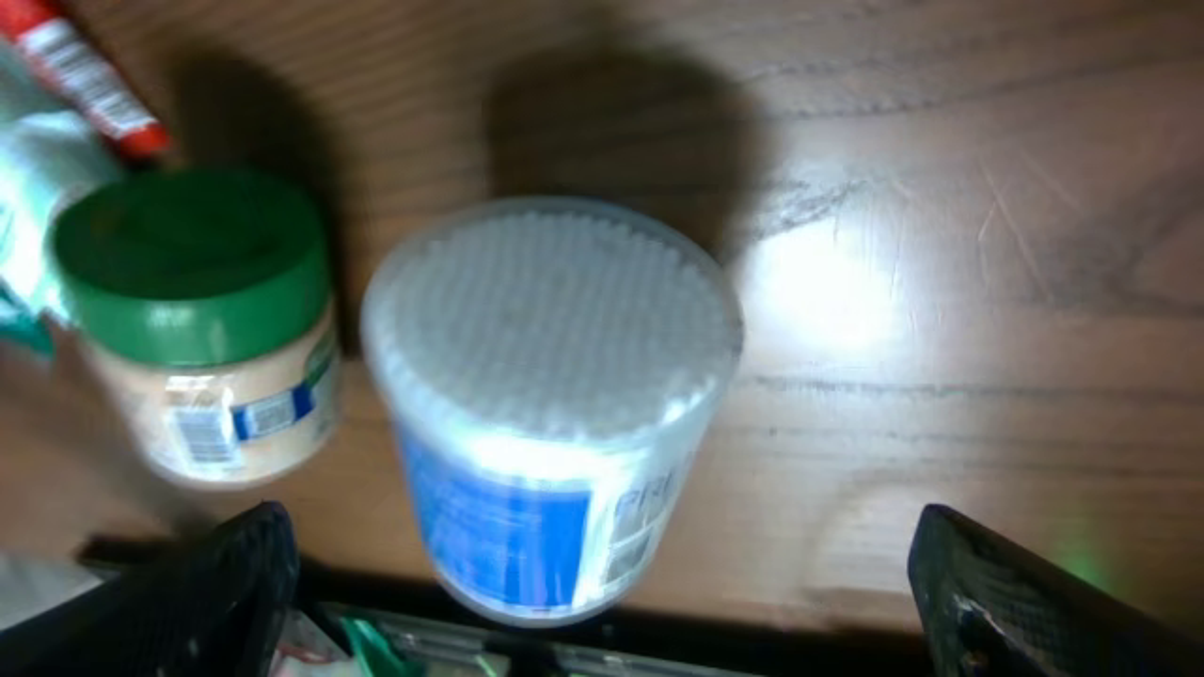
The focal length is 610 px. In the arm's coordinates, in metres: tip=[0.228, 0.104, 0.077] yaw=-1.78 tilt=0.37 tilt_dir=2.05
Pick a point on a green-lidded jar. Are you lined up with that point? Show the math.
Green-lidded jar: pixel (190, 247)
Where the gripper would land: (633, 449)
Error right in the image ≈ -0.129 m
Error up in the image ≈ 0.005 m
Image right, in the arm's axes = (cos(yaw), sin(yaw)) = (cos(-1.78), sin(-1.78)) = (-0.208, -0.978)
Image up, in the arm's axes = (-sin(yaw), cos(yaw)) = (0.978, -0.208)
Move = error right * image right + error up * image up = -0.129 * (-0.208, -0.978) + 0.005 * (0.978, -0.208) = (0.032, 0.125) m
Goal = tip + move = (0.228, 0.104) + (0.032, 0.125) = (0.260, 0.229) m
Distance to move = sqrt(0.032^2 + 0.125^2) = 0.129 m
Lined up (within 0.02 m)? 0.129 >= 0.02, so no
